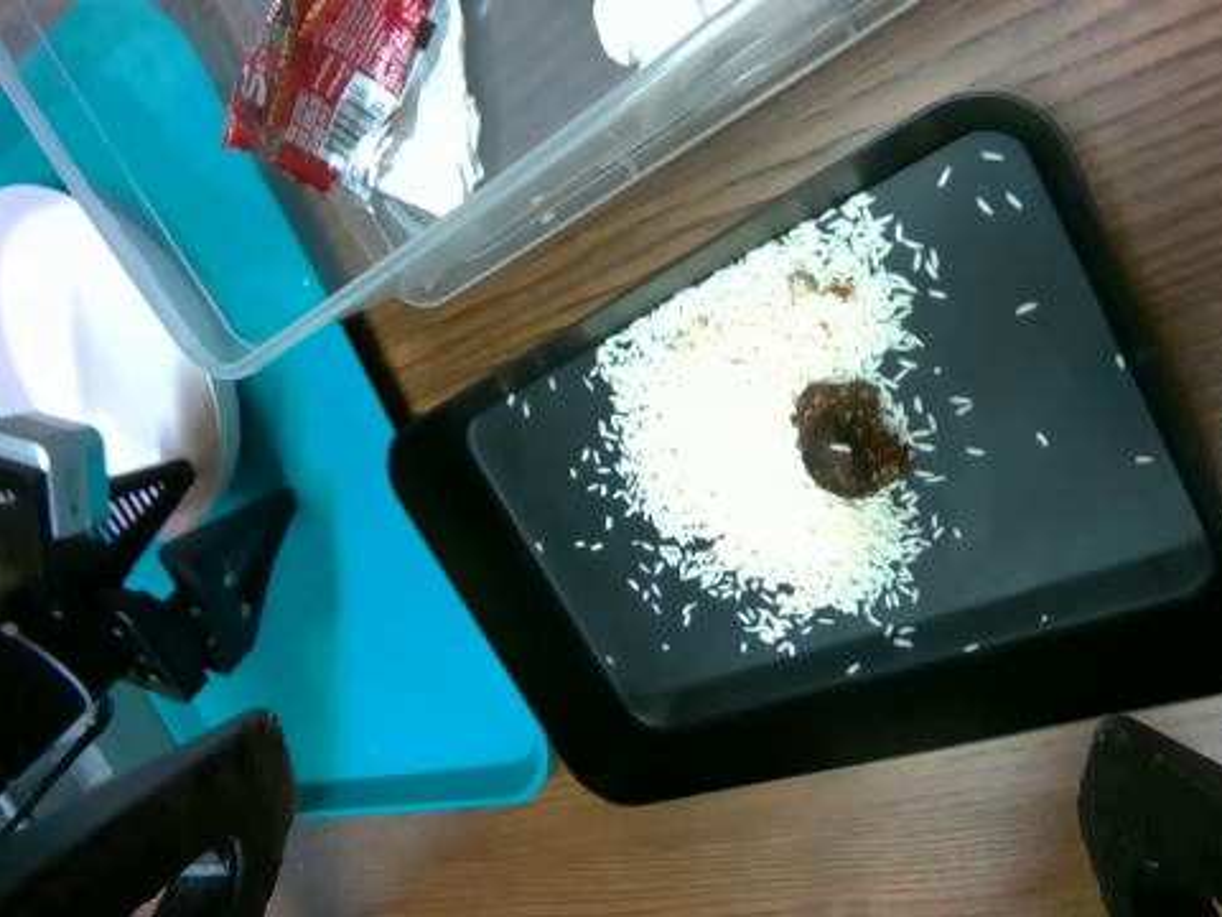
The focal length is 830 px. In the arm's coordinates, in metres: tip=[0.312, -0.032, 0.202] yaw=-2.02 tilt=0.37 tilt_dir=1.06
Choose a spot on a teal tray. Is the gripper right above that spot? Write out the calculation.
Teal tray: at (375, 673)
Going straight down, the gripper lands at: (915, 332)
Error right in the image ≈ -0.264 m
Error up in the image ≈ -0.219 m
Image right, in the arm's axes = (cos(yaw), sin(yaw)) = (cos(-2.02), sin(-2.02)) = (-0.434, -0.901)
Image up, in the arm's axes = (-sin(yaw), cos(yaw)) = (0.901, -0.434)
Move = error right × image right + error up × image up = -0.264 × (-0.434, -0.901) + (-0.219) × (0.901, -0.434) = (-0.083, 0.333) m
Target = tip + move = (0.312, -0.032) + (-0.083, 0.333) = (0.229, 0.301) m
Distance to move = √((-0.083)² + 0.333²) = 0.343 m
Lined up (within 0.02 m)? 0.343 ≥ 0.02, so no
